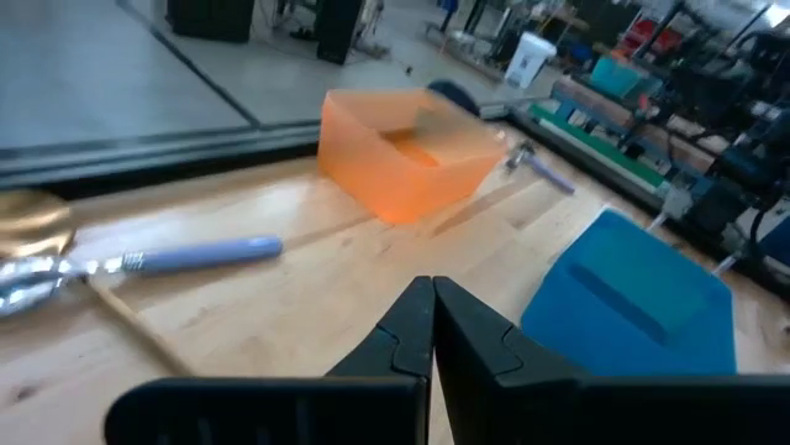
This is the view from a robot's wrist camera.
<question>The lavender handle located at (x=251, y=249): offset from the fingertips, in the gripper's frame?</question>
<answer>left 10.8 centimetres; down 4.9 centimetres; forward 14.7 centimetres</answer>
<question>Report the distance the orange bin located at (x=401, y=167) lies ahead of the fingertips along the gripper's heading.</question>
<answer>23.1 centimetres</answer>
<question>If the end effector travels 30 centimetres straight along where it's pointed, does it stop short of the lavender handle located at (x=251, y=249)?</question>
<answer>no</answer>
